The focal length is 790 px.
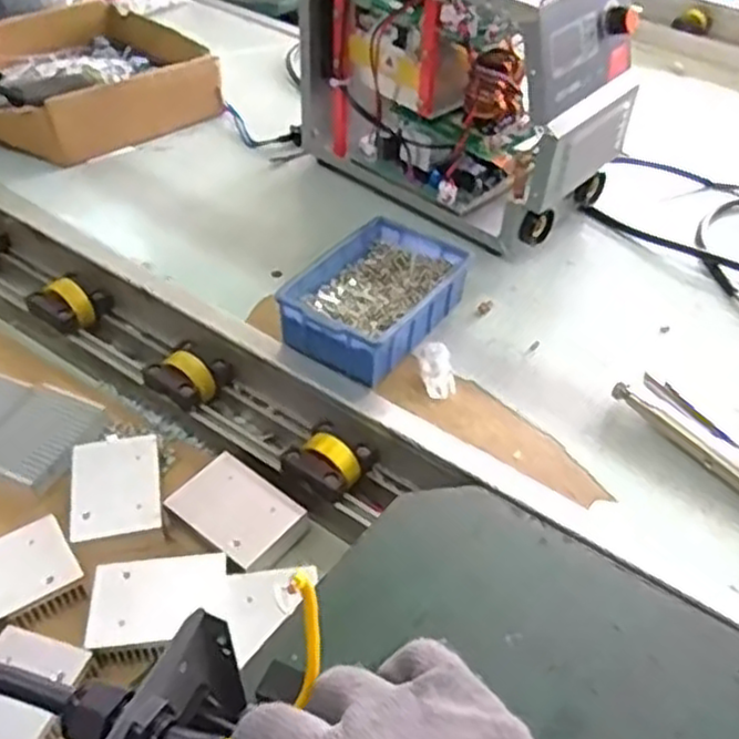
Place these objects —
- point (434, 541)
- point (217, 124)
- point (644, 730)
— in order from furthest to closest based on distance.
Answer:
point (217, 124), point (434, 541), point (644, 730)

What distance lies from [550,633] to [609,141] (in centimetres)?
43.8

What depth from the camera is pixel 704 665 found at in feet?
1.45

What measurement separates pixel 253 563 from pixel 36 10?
735 mm

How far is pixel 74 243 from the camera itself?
719mm

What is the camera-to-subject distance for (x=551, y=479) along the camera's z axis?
1.785ft

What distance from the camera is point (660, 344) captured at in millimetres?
653

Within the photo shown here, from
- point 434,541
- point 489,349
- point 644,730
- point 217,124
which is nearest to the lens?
point 644,730

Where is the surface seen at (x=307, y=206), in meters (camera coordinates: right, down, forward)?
(-0.062, -0.165, 0.804)

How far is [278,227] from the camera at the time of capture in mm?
783

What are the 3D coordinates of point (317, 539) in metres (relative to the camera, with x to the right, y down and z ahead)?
(-0.039, 0.129, 0.599)

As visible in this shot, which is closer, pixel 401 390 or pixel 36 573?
pixel 36 573

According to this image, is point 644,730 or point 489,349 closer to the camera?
point 644,730

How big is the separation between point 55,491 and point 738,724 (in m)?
0.49

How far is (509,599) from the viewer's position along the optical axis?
0.47m

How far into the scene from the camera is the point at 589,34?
2.059 feet

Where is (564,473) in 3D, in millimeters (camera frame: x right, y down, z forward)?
(138, 74, 549)

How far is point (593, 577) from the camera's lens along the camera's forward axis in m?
0.48

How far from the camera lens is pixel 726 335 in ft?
2.19

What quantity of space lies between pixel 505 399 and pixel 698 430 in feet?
0.47

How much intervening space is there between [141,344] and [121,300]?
0.140 ft

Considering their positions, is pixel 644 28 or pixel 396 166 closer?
pixel 396 166

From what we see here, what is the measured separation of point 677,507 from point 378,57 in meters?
0.47
